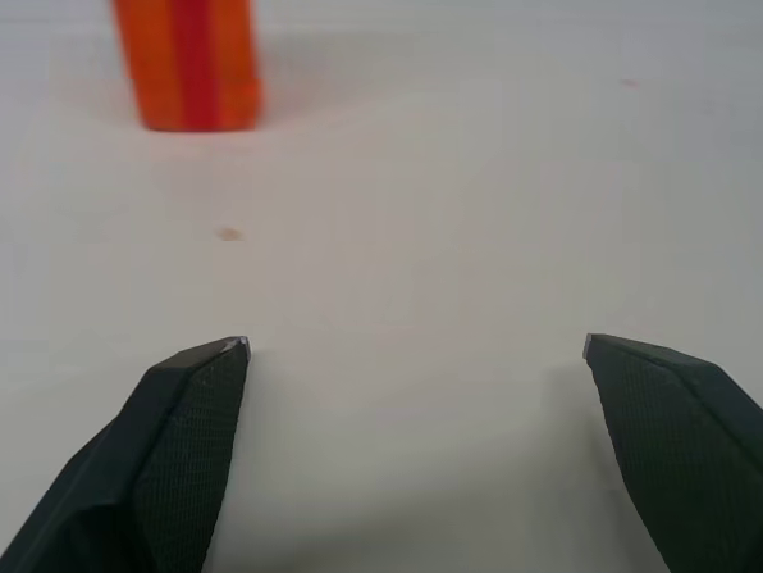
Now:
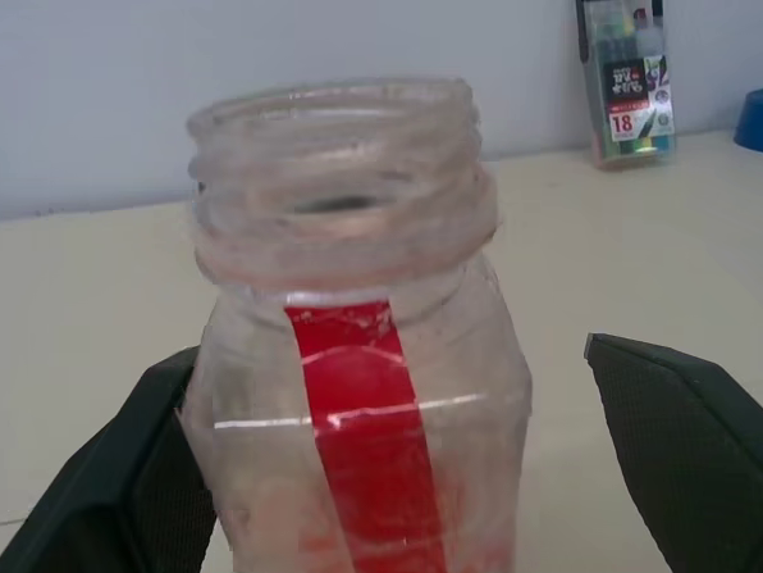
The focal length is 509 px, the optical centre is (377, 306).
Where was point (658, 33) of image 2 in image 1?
out of view
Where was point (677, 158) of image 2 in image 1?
out of view
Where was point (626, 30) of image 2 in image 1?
out of view
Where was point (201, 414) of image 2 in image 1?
moved
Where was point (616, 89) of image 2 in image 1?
out of view
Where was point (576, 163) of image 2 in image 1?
out of view
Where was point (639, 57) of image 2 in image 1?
out of view
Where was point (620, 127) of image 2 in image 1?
out of view
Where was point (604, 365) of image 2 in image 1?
on the gripper
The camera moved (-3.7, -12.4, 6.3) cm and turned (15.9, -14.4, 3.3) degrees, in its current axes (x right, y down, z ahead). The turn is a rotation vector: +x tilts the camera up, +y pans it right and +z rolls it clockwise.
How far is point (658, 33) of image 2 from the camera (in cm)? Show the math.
Same point in image 1: out of view, so can't triangulate
Depth by eye ≈ 48.6 cm
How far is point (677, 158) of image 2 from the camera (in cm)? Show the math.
Same point in image 1: out of view, so can't triangulate
Depth by eye ≈ 51.7 cm
